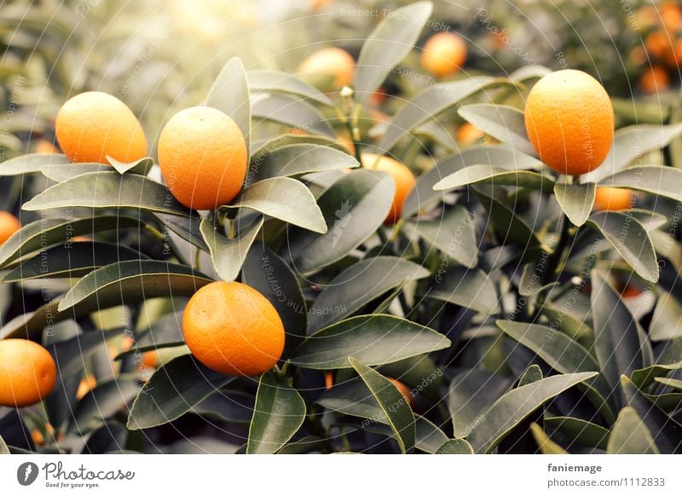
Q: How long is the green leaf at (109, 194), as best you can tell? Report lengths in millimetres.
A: 59
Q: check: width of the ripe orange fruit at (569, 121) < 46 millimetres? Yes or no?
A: Yes
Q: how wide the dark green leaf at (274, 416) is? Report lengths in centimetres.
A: 1.9
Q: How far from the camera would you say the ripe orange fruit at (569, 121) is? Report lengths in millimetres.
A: 355
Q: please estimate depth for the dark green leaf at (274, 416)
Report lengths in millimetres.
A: 356
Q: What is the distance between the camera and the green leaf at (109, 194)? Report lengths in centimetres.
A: 34.9
